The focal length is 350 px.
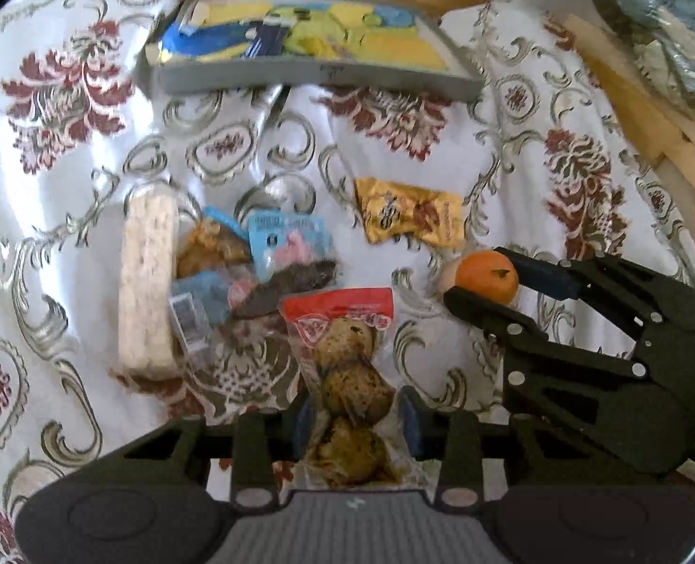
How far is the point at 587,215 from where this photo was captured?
29.1cm

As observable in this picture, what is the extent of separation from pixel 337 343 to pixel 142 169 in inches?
8.98

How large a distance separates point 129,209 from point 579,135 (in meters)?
0.44

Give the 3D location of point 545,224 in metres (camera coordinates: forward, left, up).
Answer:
(0.288, -0.185, 0.057)

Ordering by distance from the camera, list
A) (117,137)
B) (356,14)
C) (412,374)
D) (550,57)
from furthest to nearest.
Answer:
(356,14) > (550,57) > (117,137) > (412,374)

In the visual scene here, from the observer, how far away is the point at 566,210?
30.3 centimetres

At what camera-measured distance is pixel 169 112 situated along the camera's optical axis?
291mm

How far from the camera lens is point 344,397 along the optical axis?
0.14m

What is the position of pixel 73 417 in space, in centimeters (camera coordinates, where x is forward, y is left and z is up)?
(15.6, 17.2, -7.9)

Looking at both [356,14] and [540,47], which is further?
[356,14]

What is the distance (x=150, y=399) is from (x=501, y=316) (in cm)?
20.1

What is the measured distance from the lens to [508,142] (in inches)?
14.49

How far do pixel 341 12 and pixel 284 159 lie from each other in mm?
343

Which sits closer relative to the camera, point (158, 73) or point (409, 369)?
point (409, 369)

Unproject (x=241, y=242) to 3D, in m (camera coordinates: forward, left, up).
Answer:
(0.258, 0.081, 0.031)

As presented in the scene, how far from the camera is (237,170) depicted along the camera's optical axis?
0.843 feet

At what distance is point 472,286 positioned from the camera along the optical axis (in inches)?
7.07

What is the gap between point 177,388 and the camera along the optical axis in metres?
0.19

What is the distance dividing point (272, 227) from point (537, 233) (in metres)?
0.24

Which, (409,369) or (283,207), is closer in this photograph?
(409,369)

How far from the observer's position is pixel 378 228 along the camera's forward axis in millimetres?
298

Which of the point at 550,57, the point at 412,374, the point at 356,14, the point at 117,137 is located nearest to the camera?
the point at 412,374

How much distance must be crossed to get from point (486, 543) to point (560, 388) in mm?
95
